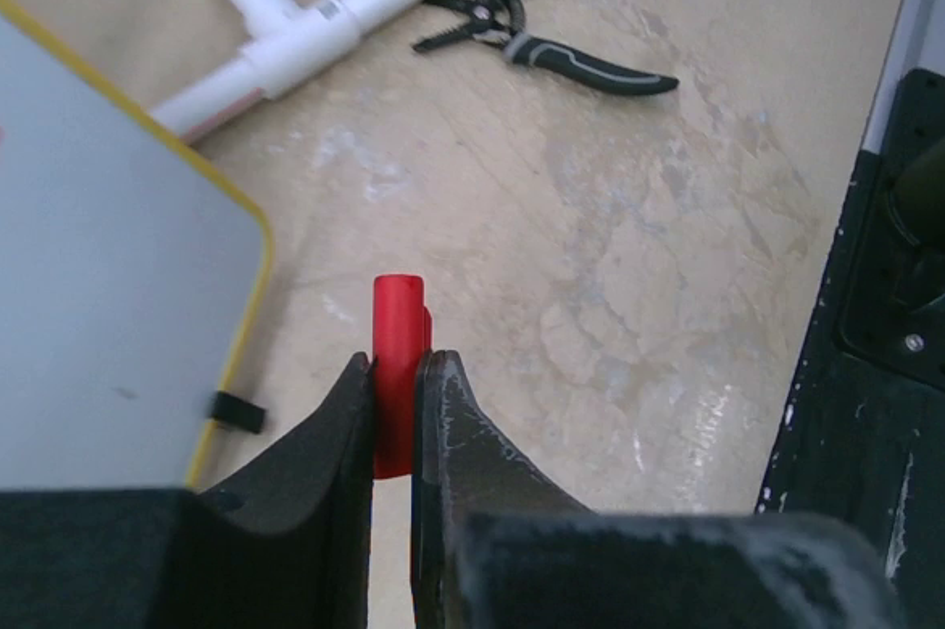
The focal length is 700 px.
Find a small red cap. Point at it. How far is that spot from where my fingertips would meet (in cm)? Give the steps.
Where the fingertips would meet: pixel (410, 362), depth ≈ 14.8 cm
Small red cap: pixel (399, 324), depth ≈ 14.5 cm
Forward = object depth - fingertip depth = 14.5 - 14.8 = -0.3 cm
Right of the fingertips ≈ -0.2 cm
Down from the fingertips ≈ -0.8 cm
Distance = √(forward² + right² + down²) = √((-0.3)² + (-0.2)² + (-0.8)²) = 0.9 cm
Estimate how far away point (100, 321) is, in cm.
26.3
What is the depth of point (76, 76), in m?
0.247
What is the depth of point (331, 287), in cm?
37.3
